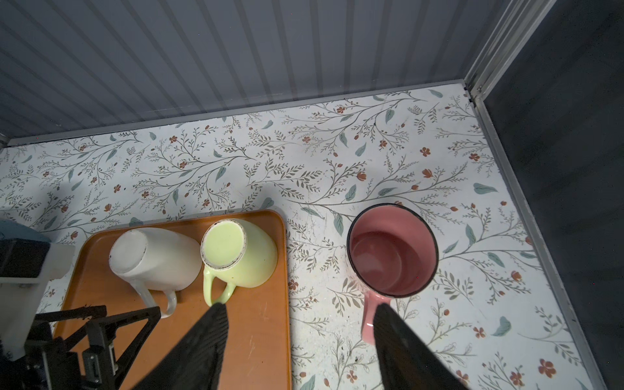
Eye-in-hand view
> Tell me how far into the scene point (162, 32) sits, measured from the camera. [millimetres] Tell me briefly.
Seen from the camera, point (162, 32) lies at a depth of 360 millimetres.
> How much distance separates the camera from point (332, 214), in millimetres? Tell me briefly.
Seen from the camera, point (332, 214) lies at a depth of 363 millimetres.
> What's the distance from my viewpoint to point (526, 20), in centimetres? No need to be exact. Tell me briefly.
From the lens, point (526, 20) is about 33 centimetres away.
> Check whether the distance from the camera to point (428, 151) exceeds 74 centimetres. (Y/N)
N
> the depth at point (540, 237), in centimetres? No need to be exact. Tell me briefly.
The depth of point (540, 237) is 31 centimetres.
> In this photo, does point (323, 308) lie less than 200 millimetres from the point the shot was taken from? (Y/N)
N
